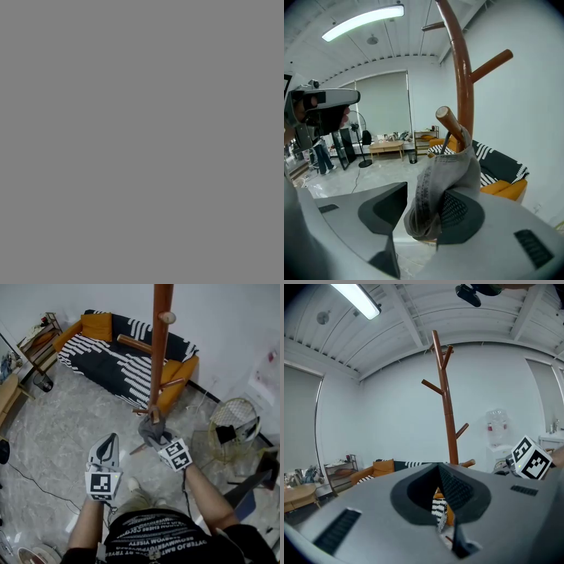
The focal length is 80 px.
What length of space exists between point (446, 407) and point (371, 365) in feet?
7.846

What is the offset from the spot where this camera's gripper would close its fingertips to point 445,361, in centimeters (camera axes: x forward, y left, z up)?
(16.7, -5.3, 30.2)

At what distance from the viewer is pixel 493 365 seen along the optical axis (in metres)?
0.925

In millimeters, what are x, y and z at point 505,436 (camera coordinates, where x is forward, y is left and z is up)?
(708, -982, -155)

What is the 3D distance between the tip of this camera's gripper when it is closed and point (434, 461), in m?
1.236

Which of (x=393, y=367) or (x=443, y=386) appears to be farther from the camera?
(x=393, y=367)

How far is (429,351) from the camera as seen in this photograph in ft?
4.428

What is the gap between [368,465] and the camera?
176.3cm

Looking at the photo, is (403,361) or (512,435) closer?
(512,435)

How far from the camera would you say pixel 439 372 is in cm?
30.6

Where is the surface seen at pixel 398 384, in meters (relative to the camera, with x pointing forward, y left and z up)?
(1.543, 0.518, 0.779)

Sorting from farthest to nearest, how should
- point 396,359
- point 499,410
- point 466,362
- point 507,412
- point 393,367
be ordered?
1. point 393,367
2. point 396,359
3. point 466,362
4. point 507,412
5. point 499,410

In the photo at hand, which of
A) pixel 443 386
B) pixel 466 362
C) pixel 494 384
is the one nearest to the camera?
pixel 443 386

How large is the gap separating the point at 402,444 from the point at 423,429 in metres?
0.482

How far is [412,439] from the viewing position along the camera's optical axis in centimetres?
137.0

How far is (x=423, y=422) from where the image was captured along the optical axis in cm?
131.2

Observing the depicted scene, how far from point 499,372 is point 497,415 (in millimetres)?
844

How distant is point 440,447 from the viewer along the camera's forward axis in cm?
119.5

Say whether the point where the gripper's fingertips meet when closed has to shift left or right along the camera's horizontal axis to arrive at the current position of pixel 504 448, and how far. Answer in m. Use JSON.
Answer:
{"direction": "right", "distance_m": 0.891}

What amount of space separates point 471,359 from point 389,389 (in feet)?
5.460

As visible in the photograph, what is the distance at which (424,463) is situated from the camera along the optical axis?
1.263 metres

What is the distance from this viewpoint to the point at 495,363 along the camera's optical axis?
0.907 metres

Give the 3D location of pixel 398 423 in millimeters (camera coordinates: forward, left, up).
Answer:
(1476, 446, 15)

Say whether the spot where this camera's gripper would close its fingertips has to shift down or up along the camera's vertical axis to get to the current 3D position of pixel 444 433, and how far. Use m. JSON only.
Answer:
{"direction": "down", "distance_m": 0.090}

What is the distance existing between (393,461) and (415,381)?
1499 millimetres

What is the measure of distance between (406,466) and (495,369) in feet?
7.353

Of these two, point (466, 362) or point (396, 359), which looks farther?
point (396, 359)
